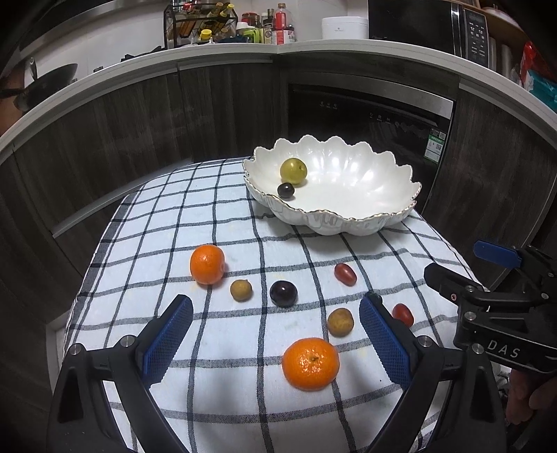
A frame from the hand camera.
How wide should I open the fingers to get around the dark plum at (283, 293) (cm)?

~2.8 centimetres

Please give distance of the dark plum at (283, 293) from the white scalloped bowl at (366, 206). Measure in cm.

~22.0 centimetres

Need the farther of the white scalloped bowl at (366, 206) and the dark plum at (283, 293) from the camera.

The white scalloped bowl

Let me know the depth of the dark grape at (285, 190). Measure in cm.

~33.8 centimetres

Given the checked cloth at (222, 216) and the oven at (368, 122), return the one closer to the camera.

The checked cloth

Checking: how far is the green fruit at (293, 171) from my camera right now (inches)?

~13.9 inches

